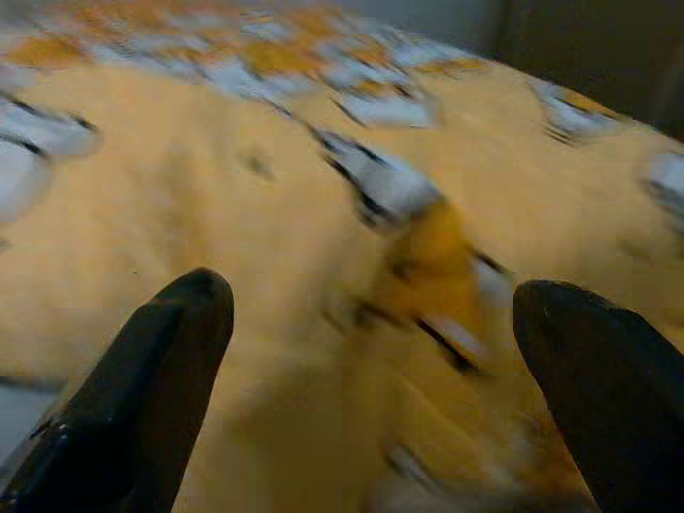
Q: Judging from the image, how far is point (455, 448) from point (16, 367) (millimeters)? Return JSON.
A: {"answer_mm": 291}
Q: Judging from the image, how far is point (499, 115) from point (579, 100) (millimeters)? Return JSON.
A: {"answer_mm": 133}
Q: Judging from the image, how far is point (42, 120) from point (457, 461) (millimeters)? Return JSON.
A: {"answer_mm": 425}
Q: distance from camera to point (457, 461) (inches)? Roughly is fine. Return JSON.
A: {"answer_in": 13}
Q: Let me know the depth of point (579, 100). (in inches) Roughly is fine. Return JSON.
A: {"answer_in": 21}
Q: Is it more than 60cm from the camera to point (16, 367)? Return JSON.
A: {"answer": false}
